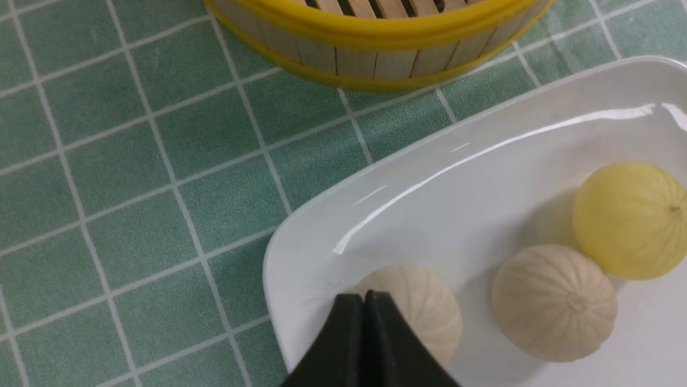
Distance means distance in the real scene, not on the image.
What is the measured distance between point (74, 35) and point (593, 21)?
27.8 cm

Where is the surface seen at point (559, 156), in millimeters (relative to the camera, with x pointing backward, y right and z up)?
(-244, 107, 21)

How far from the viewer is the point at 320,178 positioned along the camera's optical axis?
0.818 ft

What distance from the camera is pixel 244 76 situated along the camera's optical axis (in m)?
0.256

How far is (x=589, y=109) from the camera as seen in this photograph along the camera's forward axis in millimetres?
242

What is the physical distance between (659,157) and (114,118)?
275 mm

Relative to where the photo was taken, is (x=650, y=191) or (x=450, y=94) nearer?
(x=650, y=191)

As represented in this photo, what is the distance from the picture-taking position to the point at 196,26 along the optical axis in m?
0.259

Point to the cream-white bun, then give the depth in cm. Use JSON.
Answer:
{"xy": [429, 306], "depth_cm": 20.1}

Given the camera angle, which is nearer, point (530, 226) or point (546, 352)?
point (546, 352)

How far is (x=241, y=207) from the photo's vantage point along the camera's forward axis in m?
0.247

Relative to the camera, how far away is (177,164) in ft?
0.818

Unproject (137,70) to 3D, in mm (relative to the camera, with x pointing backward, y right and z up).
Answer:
(-256, -109, 68)

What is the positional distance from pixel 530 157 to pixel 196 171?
0.554 feet

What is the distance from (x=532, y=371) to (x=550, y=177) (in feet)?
0.308

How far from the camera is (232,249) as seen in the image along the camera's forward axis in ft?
0.800

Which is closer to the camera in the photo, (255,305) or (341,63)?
(341,63)

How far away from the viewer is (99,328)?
0.783ft
